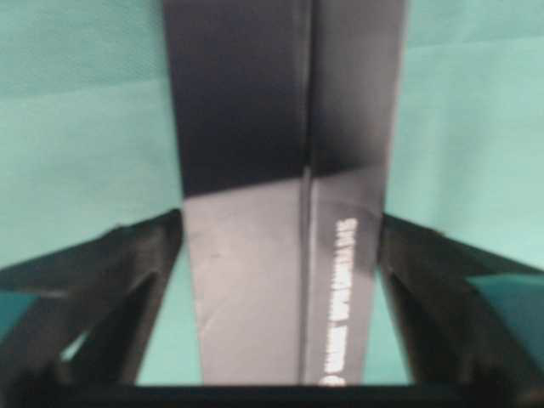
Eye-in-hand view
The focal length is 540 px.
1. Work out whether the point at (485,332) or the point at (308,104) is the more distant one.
the point at (308,104)
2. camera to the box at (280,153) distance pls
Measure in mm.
123 mm
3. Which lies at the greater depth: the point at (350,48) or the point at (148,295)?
the point at (148,295)
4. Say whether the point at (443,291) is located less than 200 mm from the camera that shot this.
yep
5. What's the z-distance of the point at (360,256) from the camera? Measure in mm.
138 mm
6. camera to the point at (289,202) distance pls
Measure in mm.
129 mm
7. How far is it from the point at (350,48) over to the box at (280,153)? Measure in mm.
27 mm
